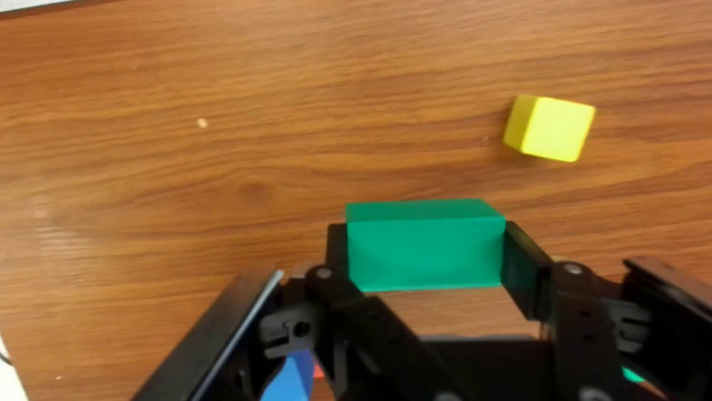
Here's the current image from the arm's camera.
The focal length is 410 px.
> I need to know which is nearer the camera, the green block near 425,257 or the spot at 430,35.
The green block near 425,257, it seems.
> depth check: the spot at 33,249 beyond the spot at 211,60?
yes
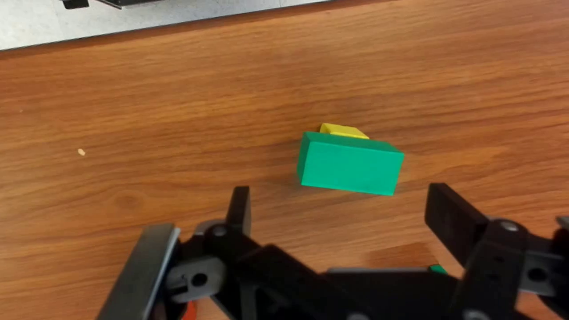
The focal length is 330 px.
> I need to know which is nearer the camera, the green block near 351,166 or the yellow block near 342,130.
The green block, it seems.
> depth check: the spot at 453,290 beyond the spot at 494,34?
no
